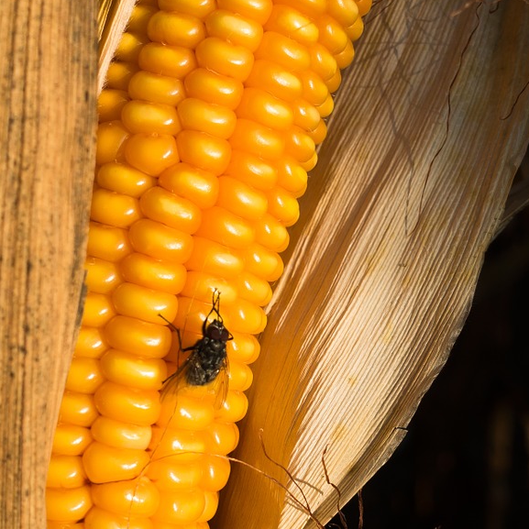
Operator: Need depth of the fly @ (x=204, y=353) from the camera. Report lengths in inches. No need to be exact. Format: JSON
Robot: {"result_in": 6}
